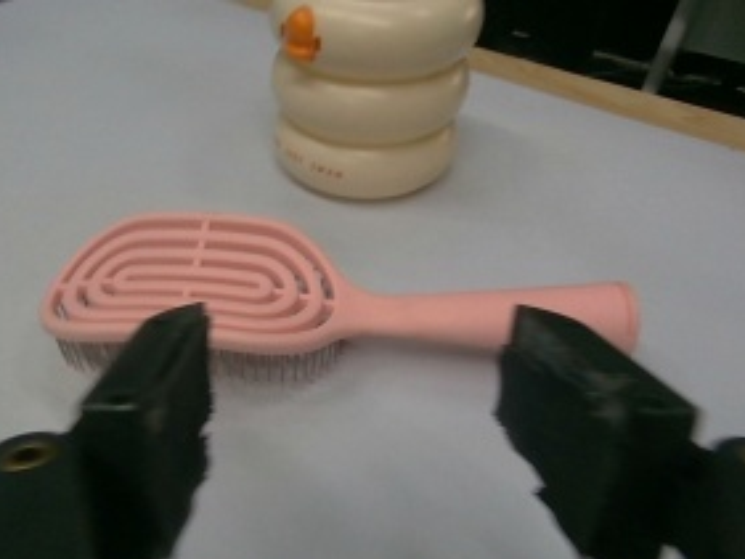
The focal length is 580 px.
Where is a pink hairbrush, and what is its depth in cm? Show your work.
Position in the image: (231, 260)
Edge pixels: (52, 285), (635, 314)
Apparent size = √((635 − 52)² + (314 − 285)²) = 584 px
Real size ≈ 21.8 cm
Depth = focal length × real size ÷ apparent size = 580 × 21.8 ÷ 584 = 21.7 cm
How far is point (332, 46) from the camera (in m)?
0.251
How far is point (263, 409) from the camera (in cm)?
21.8
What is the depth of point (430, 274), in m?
0.270
